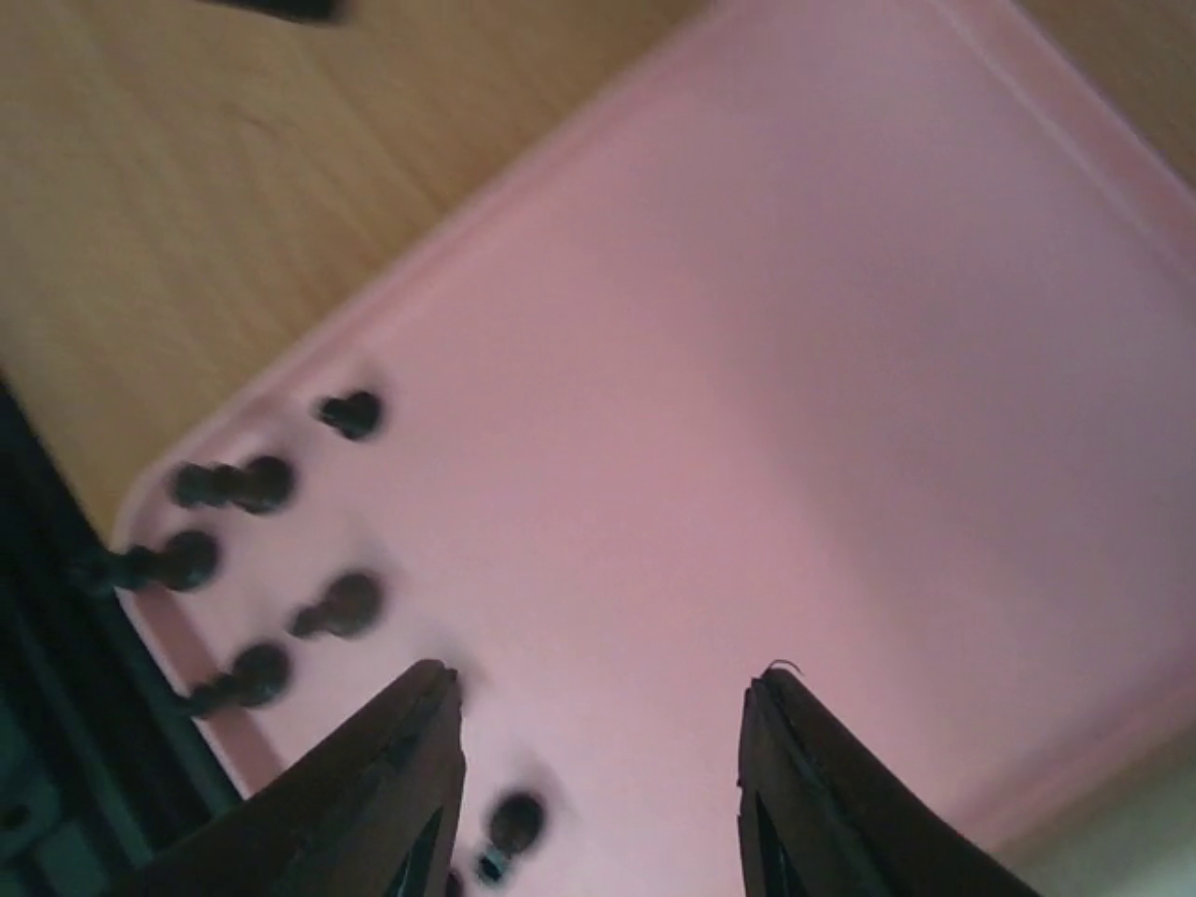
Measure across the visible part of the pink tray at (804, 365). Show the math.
True size ≈ 22.2 cm
Opposite edges: (479, 201), (1000, 841)
Size in the image = √((1000 - 479)² + (841 - 201)²) = 825 px
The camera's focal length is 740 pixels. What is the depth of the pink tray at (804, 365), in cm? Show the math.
Depth = focal length · true size / size in the image = 740 · 22.2 / 825 = 19.9 cm
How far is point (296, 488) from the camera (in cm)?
22.8
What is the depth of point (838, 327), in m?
0.21
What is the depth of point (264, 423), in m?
0.23
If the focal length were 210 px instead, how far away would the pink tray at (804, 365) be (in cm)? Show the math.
Depth = focal length · true size / size in the image = 210 · 22.2 / 825 = 5.7 cm
